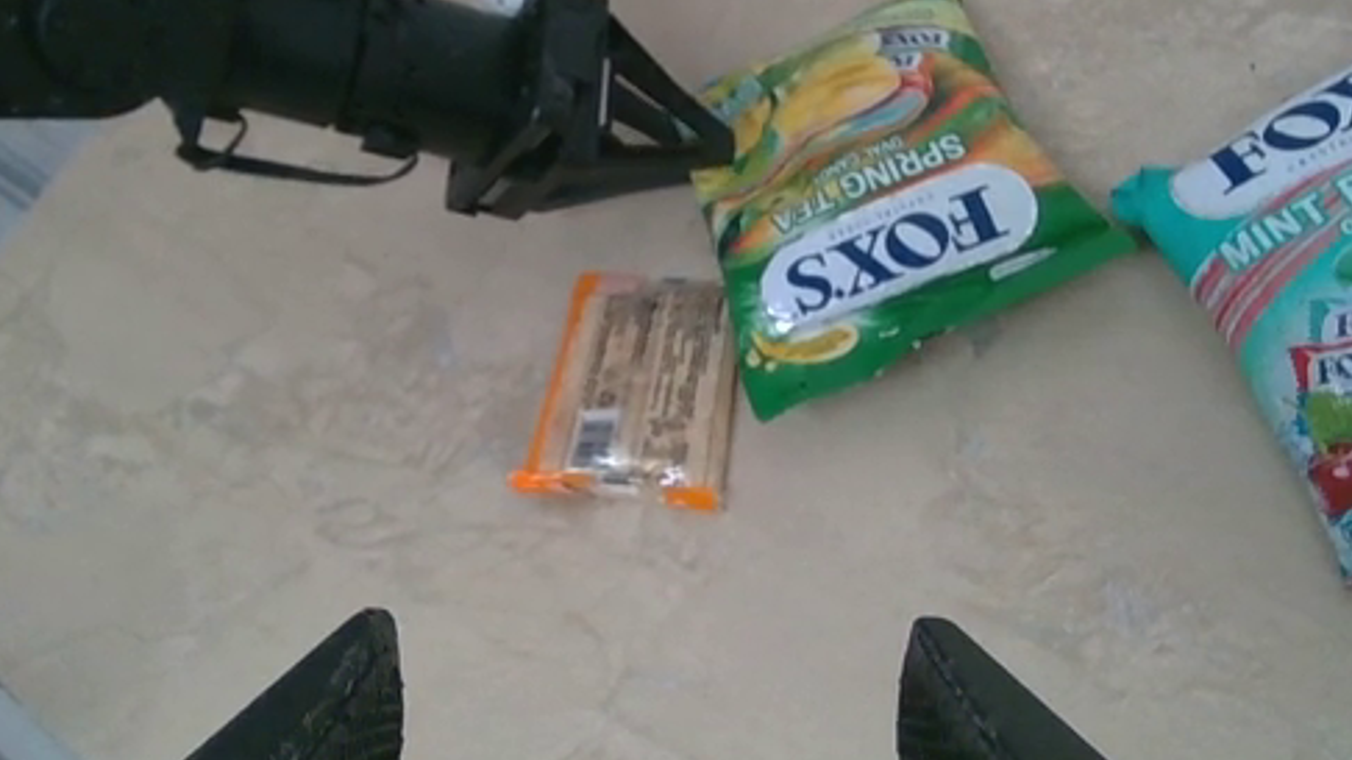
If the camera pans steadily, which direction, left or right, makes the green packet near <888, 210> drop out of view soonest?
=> Left.
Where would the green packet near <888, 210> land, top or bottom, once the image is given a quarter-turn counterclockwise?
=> Top.
